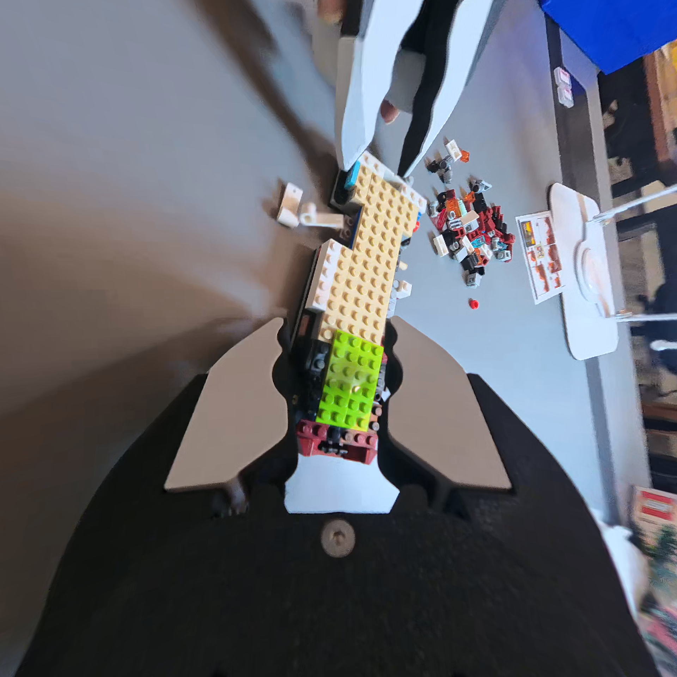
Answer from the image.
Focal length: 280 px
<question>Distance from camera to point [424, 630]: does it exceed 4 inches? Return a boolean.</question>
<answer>false</answer>
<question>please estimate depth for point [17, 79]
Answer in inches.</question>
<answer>around 4.3 inches</answer>
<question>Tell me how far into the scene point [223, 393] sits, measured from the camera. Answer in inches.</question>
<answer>around 3.3 inches</answer>
